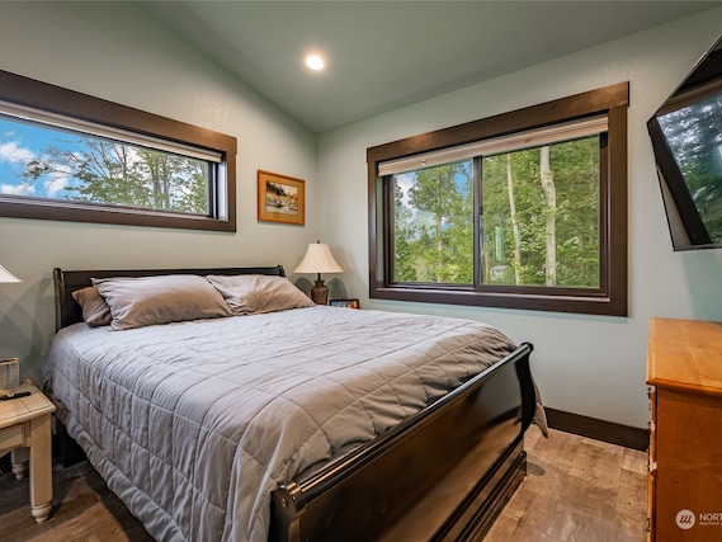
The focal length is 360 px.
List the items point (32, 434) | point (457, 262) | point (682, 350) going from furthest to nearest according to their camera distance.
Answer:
1. point (457, 262)
2. point (32, 434)
3. point (682, 350)

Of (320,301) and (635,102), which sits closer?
(635,102)

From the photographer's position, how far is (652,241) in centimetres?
204

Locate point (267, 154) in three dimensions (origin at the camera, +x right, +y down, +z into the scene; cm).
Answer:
(-88, -110, 337)

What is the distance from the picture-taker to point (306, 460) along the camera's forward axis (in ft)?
2.61

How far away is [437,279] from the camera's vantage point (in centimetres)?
317

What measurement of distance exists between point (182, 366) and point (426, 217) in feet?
8.14

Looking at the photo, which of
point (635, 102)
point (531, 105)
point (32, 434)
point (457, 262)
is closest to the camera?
point (32, 434)

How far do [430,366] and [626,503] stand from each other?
1.25 m

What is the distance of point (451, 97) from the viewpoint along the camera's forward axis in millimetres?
2858

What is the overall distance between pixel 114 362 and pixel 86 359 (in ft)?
0.98

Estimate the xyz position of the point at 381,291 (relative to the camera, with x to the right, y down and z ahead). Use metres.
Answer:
(0.19, 0.19, 3.35)

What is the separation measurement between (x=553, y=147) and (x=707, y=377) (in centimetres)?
206

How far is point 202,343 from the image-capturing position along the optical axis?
1576mm

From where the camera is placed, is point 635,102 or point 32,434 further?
point 635,102

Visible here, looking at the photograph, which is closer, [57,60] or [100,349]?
[100,349]

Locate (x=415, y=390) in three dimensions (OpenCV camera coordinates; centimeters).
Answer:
(18, 39, 115)

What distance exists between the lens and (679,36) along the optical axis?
1.95 meters

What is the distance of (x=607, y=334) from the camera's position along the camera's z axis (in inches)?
86.3

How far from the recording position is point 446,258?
3.10 m

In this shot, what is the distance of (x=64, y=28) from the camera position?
222cm

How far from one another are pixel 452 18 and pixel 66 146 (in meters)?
2.62

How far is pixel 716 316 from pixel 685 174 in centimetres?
83
